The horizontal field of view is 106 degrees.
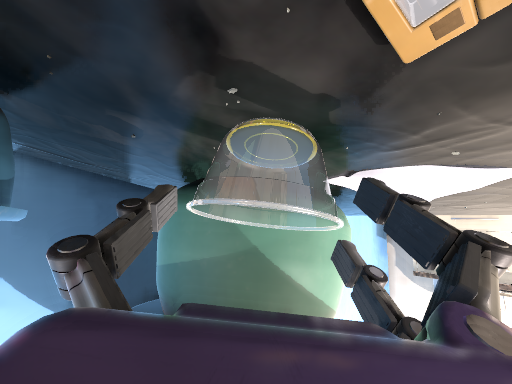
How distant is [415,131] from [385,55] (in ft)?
0.22

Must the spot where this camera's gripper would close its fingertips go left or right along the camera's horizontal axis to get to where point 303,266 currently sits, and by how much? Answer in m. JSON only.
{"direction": "right", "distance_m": 0.044}

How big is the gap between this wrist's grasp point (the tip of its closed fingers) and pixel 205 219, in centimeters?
8.5

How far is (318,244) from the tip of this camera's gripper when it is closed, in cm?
9.8

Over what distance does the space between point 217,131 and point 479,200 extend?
308 millimetres

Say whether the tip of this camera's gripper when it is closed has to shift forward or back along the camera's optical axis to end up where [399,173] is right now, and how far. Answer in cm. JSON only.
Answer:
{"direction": "forward", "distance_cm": 3.0}

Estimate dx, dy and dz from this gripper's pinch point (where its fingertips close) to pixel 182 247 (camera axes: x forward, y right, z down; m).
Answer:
(0.065, -0.086, 0.047)

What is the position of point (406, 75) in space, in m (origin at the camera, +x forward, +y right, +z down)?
(0.085, 0.067, -0.052)

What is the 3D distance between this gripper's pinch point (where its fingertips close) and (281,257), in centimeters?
7.3

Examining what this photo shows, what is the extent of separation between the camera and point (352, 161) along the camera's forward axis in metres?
0.17

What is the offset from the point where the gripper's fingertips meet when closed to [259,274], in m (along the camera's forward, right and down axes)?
(0.043, -0.002, 0.068)

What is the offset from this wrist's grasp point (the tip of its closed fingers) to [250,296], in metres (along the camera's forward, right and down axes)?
(0.041, -0.011, 0.088)

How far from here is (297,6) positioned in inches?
2.59

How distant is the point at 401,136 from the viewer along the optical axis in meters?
0.13

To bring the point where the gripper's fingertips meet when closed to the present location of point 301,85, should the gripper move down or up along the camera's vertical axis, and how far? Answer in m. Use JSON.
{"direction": "up", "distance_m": 0.068}

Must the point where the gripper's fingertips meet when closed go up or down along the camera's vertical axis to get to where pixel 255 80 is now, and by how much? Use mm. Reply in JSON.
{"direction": "up", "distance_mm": 71}

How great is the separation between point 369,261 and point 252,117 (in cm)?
168.9

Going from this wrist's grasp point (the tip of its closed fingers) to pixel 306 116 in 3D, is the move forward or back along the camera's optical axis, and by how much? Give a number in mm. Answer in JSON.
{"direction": "back", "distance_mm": 26}

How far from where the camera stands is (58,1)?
74 mm

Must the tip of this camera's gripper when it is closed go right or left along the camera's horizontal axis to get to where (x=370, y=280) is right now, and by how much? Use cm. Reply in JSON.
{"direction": "right", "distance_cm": 6.7}
